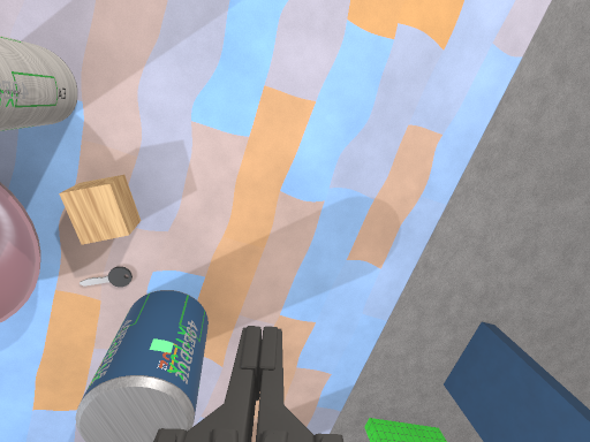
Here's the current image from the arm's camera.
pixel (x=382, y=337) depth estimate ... 52 inches
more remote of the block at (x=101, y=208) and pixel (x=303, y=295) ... pixel (x=303, y=295)
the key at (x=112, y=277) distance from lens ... 12 inches
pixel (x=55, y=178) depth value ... 10 inches
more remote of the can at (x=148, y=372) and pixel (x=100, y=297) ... pixel (x=100, y=297)
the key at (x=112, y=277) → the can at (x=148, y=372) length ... 4 inches
